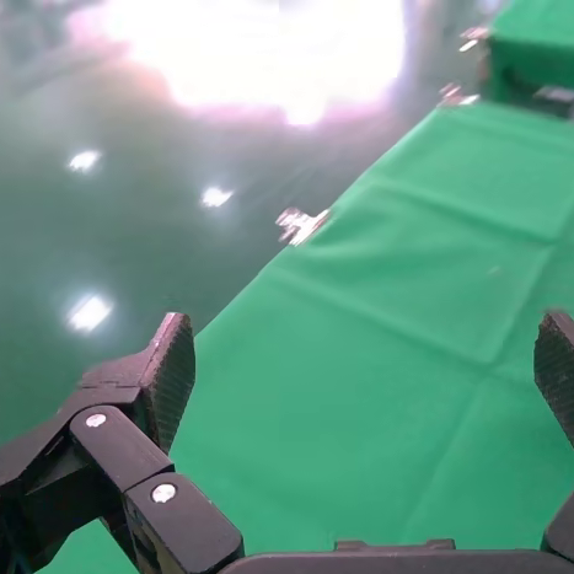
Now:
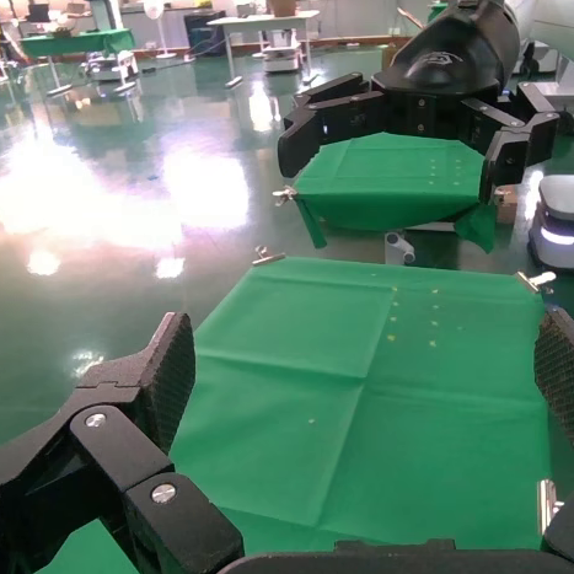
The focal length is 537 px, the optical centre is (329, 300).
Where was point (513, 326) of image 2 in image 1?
out of view
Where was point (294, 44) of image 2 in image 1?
out of view
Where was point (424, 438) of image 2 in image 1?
out of view
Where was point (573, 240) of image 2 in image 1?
out of view
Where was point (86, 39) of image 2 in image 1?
out of view
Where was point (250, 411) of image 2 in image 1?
[430, 248]
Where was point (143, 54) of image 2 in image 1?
out of view
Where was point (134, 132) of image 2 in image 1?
out of view
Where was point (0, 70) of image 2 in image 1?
out of view
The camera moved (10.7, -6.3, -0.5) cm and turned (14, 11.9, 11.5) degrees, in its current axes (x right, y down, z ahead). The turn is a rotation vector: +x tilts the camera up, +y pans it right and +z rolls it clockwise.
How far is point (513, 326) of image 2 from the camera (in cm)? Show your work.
Same point in image 1: out of view, so can't triangulate
Depth ≈ 99.9 cm
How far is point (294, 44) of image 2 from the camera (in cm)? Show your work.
Same point in image 1: out of view, so can't triangulate
Depth ≈ 683.3 cm
